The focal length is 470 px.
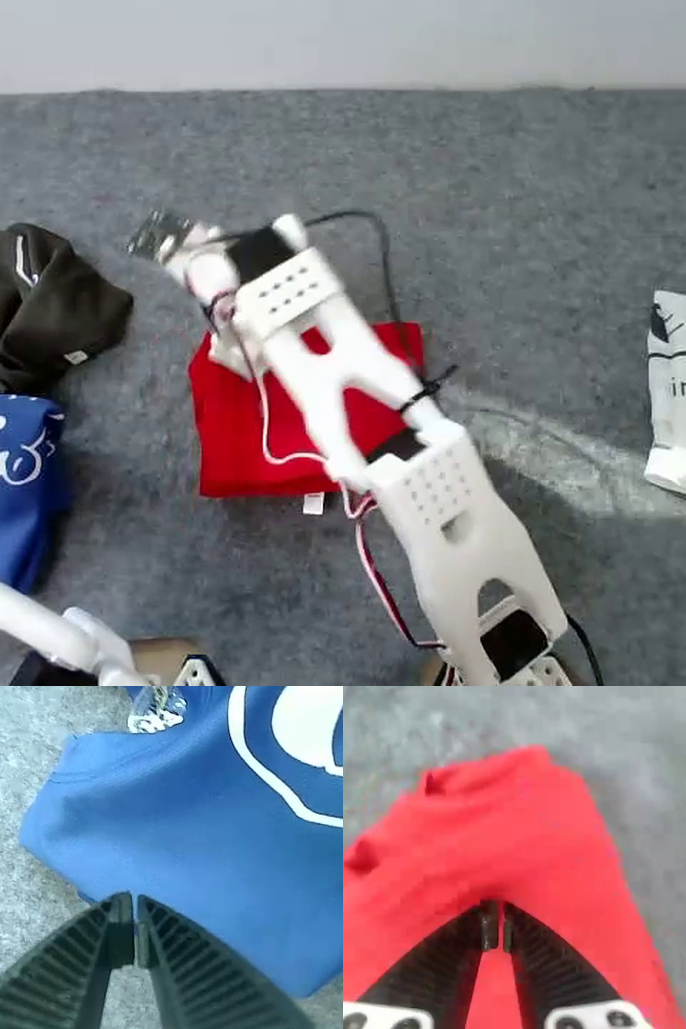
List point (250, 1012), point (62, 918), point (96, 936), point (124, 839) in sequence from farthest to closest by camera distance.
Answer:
point (62, 918), point (124, 839), point (96, 936), point (250, 1012)

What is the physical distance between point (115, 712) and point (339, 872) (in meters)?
0.13

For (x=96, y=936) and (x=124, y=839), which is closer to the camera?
(x=96, y=936)

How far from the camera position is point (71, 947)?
0.355 ft

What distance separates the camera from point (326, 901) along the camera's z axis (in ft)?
0.63

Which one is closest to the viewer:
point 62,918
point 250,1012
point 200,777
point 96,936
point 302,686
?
point 250,1012

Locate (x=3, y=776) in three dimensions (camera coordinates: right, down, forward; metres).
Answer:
(-0.090, -0.043, 0.248)

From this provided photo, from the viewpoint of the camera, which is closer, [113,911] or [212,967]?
[212,967]

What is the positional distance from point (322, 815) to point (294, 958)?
0.199ft

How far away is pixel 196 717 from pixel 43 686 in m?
0.10

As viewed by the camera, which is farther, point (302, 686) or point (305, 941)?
point (305, 941)

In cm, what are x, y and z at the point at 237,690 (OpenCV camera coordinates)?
(2.2, -5.7, 15.9)

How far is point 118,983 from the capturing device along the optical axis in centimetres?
25.5

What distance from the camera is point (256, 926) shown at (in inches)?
7.86

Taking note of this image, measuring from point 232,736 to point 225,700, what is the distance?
0.042ft

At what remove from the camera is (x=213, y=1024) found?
0.09 meters

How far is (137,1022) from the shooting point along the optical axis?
25.7 cm

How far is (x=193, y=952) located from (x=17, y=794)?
17.4 cm

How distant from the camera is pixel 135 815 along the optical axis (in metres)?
0.20

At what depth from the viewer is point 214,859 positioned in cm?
19.9

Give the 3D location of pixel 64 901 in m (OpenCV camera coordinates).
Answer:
(-0.057, 0.024, 0.253)

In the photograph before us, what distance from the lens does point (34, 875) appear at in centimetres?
25.3
